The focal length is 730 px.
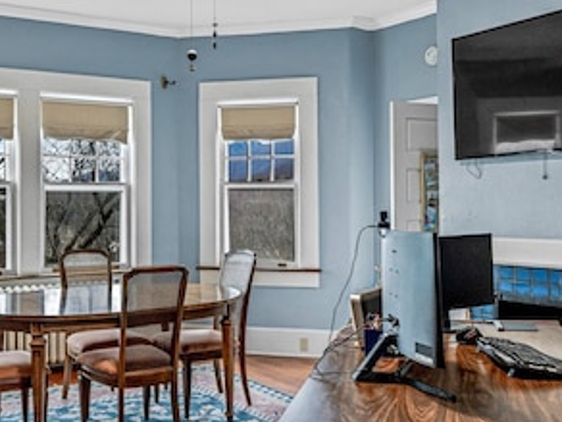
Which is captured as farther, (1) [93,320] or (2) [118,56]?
(2) [118,56]

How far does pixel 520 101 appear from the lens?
3958 millimetres

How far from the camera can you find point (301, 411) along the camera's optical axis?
5.81ft

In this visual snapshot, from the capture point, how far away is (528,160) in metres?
4.00

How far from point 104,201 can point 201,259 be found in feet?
2.99

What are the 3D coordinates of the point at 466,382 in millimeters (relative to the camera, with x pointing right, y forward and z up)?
(512, 2079, -477)

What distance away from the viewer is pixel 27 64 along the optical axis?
526 centimetres

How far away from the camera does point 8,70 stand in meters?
5.16

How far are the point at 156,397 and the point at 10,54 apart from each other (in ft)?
8.92

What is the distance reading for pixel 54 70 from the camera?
17.7 ft

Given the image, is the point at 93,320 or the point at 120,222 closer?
the point at 93,320

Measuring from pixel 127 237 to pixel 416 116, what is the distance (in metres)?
2.47

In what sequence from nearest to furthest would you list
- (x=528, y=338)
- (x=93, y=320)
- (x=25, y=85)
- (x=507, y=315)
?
(x=528, y=338) < (x=93, y=320) < (x=507, y=315) < (x=25, y=85)

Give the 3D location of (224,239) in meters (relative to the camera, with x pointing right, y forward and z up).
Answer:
(-0.47, 5.96, -0.24)

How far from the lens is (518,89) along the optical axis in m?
3.97

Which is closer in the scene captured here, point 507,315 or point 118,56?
point 507,315

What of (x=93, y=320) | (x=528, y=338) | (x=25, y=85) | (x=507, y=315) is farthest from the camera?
(x=25, y=85)

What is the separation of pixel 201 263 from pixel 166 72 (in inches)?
62.2

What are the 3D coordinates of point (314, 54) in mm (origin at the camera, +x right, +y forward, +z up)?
(255, 5802, 1230)

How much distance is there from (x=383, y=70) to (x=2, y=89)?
9.54 ft

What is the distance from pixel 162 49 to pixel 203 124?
27.2 inches

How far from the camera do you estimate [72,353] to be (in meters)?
3.92

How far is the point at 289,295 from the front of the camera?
19.2ft
